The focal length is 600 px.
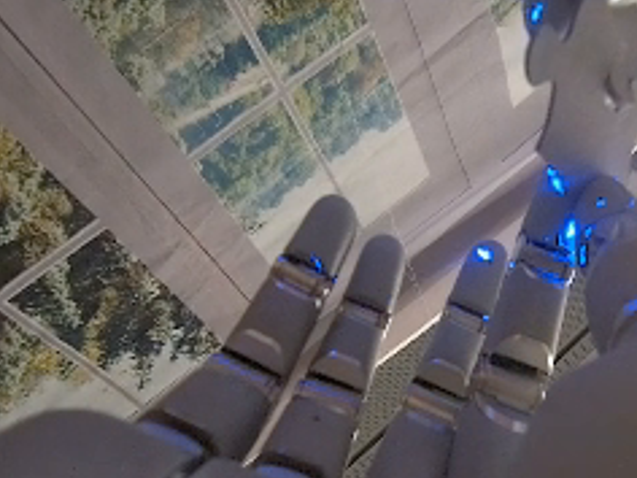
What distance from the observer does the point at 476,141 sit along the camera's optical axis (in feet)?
2.68

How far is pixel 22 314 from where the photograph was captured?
2.236ft

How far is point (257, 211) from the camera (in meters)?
0.73

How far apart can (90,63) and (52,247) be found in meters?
0.16

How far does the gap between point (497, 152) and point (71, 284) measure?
21.09 inches

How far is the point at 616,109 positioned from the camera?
0.14 metres

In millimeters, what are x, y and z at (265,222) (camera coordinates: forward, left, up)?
(744, 51, 13)

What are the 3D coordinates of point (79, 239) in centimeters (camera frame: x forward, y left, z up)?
(67.2, 21.7, -0.8)

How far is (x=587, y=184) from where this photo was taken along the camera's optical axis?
0.14 m

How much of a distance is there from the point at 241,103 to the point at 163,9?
100 millimetres

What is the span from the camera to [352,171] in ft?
2.50

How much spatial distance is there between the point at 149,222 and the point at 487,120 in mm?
426

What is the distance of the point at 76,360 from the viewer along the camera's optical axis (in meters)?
0.73

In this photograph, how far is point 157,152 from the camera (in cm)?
66.5

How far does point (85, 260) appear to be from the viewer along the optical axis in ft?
2.24

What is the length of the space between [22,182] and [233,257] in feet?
0.67

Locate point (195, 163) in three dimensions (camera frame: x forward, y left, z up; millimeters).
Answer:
(684, 112, 64)
